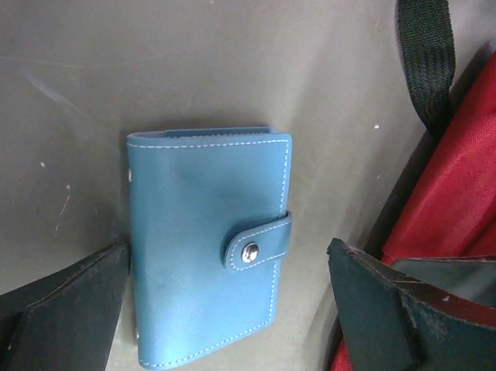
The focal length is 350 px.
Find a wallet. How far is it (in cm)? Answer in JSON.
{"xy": [206, 249], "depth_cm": 14.8}
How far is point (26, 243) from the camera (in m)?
0.130
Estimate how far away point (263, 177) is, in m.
0.154
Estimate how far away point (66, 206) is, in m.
0.134
